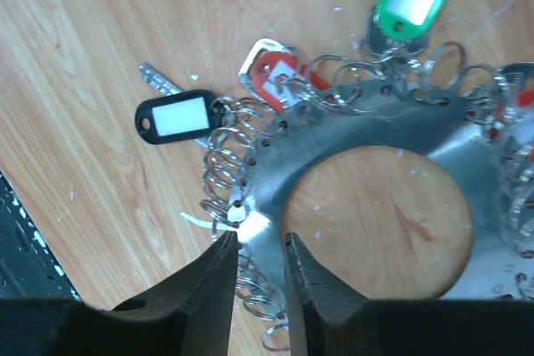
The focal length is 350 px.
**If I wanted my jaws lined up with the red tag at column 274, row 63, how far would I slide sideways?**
0.6 cm right

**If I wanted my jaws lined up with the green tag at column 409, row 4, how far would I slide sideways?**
5.7 cm right

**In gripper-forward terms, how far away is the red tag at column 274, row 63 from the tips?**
6.0 cm

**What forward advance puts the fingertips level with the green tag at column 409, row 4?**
5.8 cm

